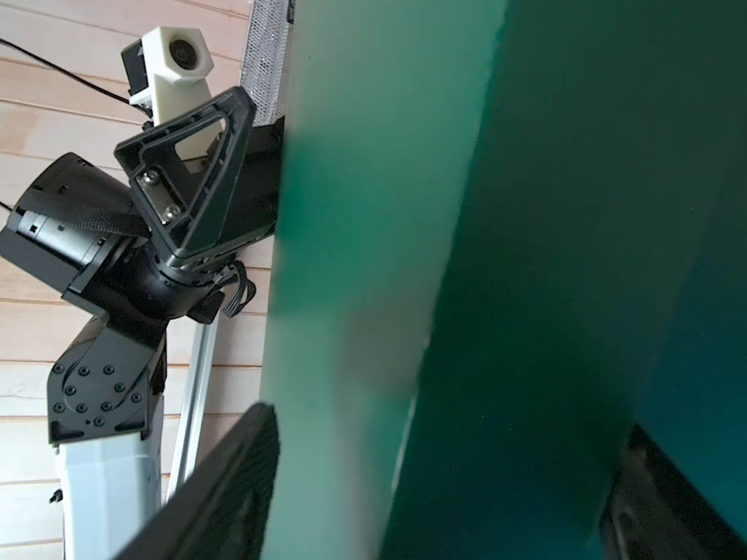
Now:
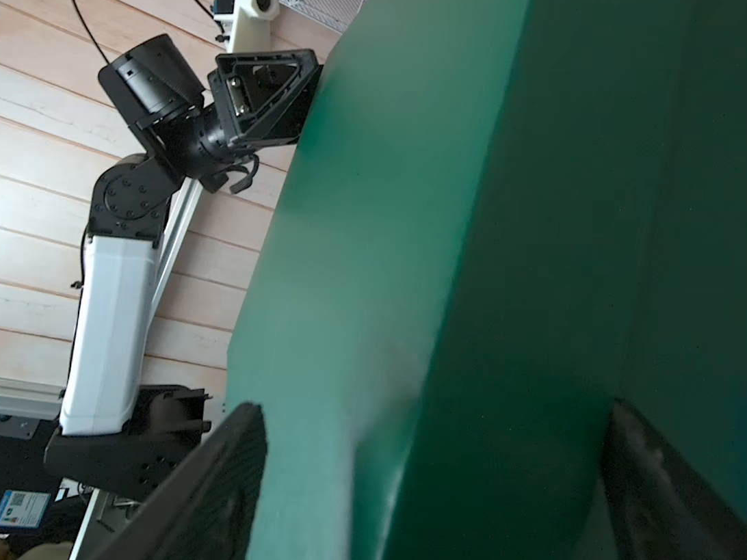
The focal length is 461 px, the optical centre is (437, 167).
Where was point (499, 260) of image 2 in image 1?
moved
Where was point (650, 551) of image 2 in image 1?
on the gripper
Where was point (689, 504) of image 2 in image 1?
on the gripper
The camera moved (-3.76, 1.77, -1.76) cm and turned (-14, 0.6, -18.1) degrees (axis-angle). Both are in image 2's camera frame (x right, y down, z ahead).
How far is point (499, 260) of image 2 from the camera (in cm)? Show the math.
In image 1: it moved, so can't triangulate
Depth ≈ 8.4 cm
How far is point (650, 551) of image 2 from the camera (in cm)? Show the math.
In image 1: it moves with the camera, so can't triangulate
Depth ≈ 7.4 cm
